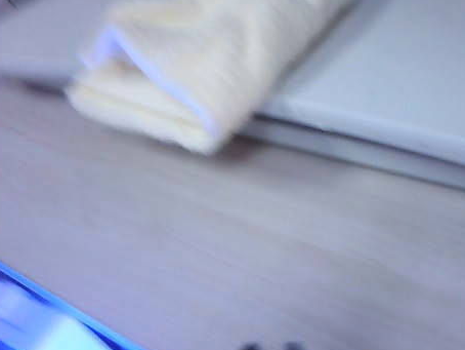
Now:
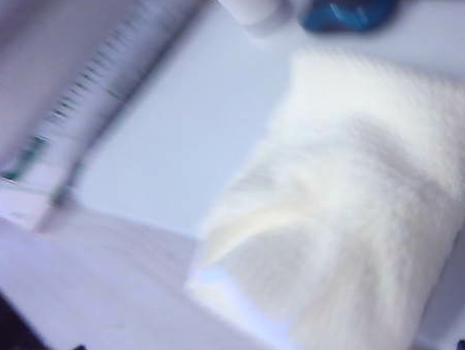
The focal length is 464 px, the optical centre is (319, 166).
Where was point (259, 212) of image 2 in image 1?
[154, 8]
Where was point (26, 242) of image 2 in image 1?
out of view
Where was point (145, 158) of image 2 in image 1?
[37, 26]
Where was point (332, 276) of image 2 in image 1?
[211, 35]
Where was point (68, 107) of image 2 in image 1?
out of view
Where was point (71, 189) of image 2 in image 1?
out of view
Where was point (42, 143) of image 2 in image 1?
out of view
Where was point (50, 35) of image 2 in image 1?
out of view
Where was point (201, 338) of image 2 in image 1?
[60, 167]
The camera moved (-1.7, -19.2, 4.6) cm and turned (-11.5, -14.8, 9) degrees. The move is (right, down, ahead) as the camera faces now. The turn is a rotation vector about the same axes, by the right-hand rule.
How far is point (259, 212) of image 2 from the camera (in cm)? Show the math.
Same point in image 1: (154, 8)
Lens distortion: small
Without the rotation = (154, 8) rotated by (11.5, 14.8, -9) degrees = (242, -70)
Disparity in y = -70 - 212 = -282 px
Pixels from centre = -70 - 166 = -236 px
Depth = (focal length * move down - pixels from centre * move ahead) / disparity = (464 * (-19.2) - (-236) * 4.6) / (-282) = (-8908.8 - (-1085.6)) / (-282) = -7823.2 / (-282) = 27.7 cm
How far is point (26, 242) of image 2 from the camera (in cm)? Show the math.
Same point in image 1: out of view, so can't triangulate
Depth by eye ≈ 56.1 cm
